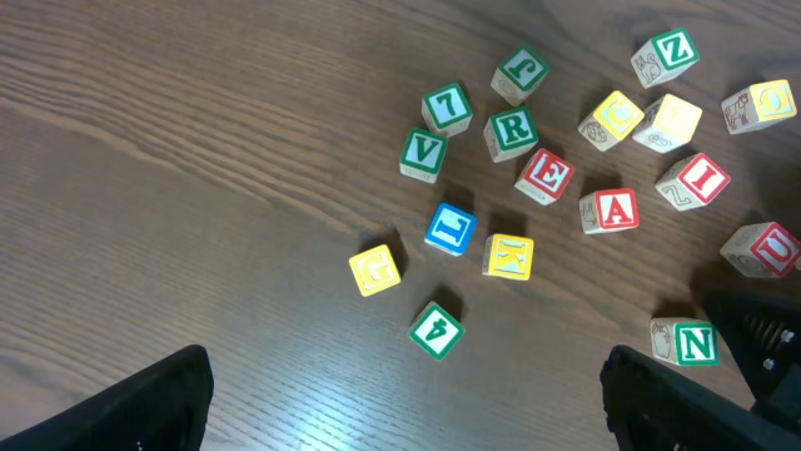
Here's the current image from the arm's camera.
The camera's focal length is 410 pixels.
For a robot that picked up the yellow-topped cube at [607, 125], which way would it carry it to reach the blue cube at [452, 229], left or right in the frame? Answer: left
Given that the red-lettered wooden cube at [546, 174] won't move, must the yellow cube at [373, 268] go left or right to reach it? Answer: right
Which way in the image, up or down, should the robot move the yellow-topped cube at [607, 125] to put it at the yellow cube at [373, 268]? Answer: down
